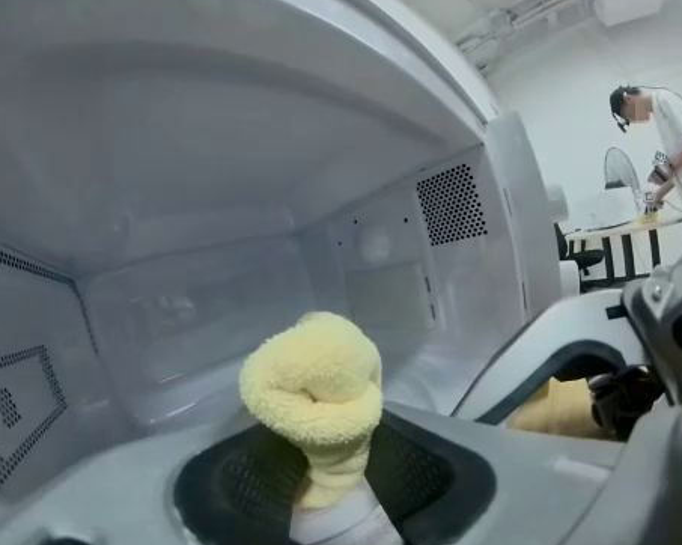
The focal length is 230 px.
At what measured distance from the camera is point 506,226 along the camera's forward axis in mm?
145

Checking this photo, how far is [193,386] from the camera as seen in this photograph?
0.722 ft

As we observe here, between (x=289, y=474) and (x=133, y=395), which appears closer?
(x=289, y=474)

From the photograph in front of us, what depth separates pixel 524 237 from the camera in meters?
0.163

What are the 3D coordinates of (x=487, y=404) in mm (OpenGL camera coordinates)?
(66, -57, -82)

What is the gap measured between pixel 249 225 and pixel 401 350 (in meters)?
0.224

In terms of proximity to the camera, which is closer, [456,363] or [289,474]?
[289,474]

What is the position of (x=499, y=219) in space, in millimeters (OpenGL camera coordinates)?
(115, 41, -148)

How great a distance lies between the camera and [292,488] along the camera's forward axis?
0.243 feet

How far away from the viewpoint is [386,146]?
149mm

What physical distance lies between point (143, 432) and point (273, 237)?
0.278 metres

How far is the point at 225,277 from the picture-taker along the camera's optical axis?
26.3cm

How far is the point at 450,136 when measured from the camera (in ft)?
0.410

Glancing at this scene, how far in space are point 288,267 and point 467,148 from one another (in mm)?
255

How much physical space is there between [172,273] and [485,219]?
0.307m

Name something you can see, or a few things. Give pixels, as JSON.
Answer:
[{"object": "person", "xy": [679, 136]}, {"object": "cloth", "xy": [315, 387]}]

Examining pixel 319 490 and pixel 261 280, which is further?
pixel 261 280

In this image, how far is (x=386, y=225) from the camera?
219mm
